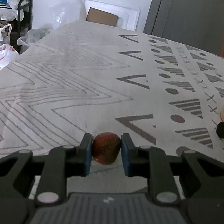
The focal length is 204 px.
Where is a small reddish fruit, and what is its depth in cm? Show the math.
Location: (106, 148)
Opposite edges: (104, 165), (107, 132)
Size in pixels = sqrt((107 - 104)^2 + (165 - 132)^2) = 33 px
Actual size: about 2.3 cm
Depth = focal length * actual size / size in pixels = 204 * 2.3 / 33 = 14.2 cm
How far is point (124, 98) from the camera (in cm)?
24.2
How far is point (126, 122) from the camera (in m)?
0.209
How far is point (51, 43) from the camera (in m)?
0.333
